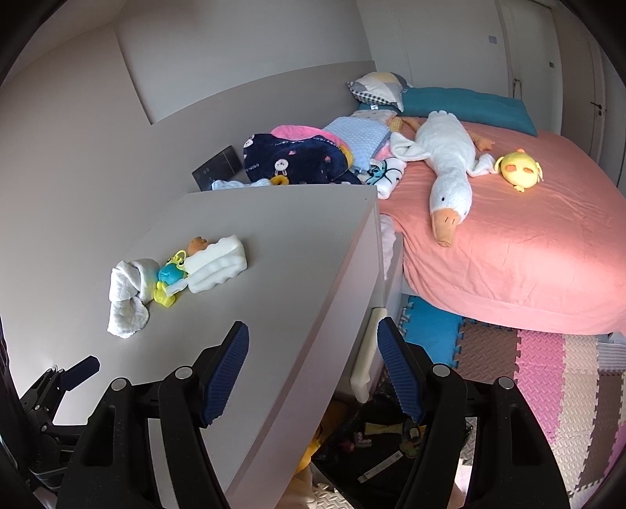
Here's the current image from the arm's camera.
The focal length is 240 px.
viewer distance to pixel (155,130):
42.8 cm
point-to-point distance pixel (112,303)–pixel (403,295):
103.9 cm
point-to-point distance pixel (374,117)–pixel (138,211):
131.9 cm
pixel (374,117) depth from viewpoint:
121.5 cm
